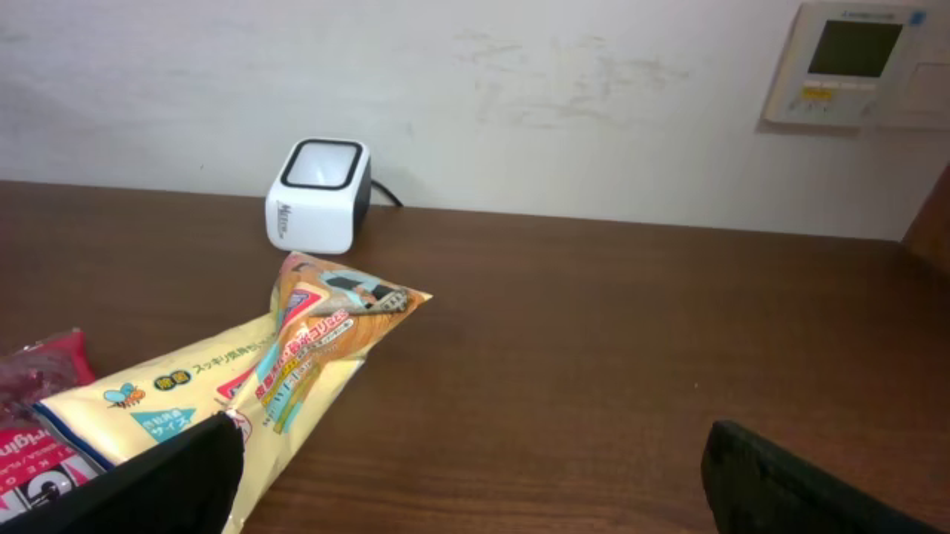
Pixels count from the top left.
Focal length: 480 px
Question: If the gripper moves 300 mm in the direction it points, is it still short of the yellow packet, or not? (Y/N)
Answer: N.

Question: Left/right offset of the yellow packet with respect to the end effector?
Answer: Left by 120 mm.

